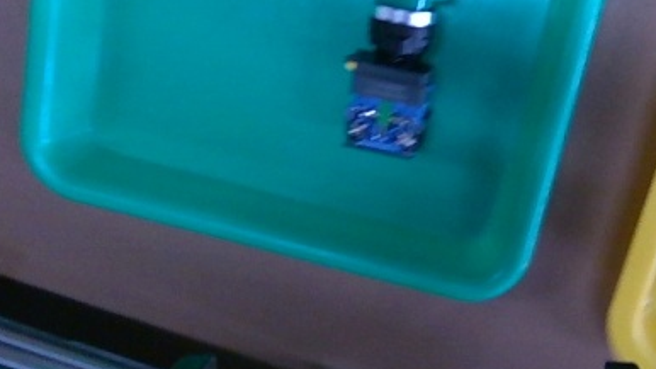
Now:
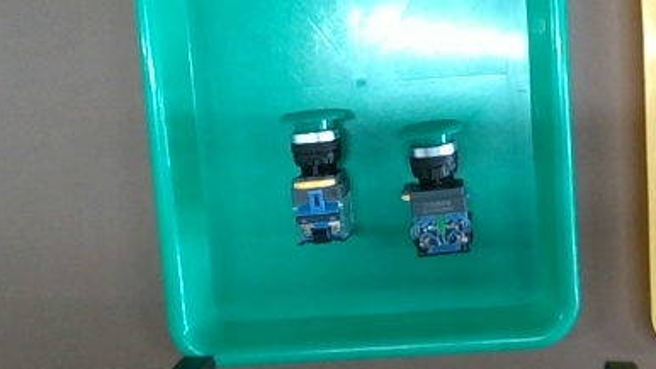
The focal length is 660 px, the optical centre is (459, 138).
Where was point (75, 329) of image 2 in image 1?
out of view
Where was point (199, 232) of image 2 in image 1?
[89, 29]
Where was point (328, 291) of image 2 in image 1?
[231, 152]
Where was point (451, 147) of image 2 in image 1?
[427, 17]
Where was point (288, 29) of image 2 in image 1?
out of view
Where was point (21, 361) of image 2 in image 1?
out of view
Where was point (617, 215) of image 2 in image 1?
[613, 172]
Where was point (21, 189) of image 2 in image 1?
out of view
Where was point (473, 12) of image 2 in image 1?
out of view
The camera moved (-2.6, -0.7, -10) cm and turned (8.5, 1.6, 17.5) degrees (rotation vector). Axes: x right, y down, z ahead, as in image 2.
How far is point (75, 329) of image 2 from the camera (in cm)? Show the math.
Same point in image 1: out of view, so can't triangulate
Depth by eye ≈ 42.5 cm
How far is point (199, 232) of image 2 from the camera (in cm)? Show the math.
Same point in image 1: (89, 29)
Lens distortion: small
Without the rotation = (89, 29) rotated by (-8.5, -1.6, -17.5) degrees = (64, 246)
Disparity in x = 64 − 199 = -135 px
Pixels from centre = 64 − 459 = -395 px
Depth = (focal length × move right − pixels from centre × move ahead) ÷ disparity = (660 × (-2.6) − (-395) × (-10)) ÷ (-135) = (-1716 − 3950) ÷ (-135) = -5666 ÷ (-135) = 42.0 cm
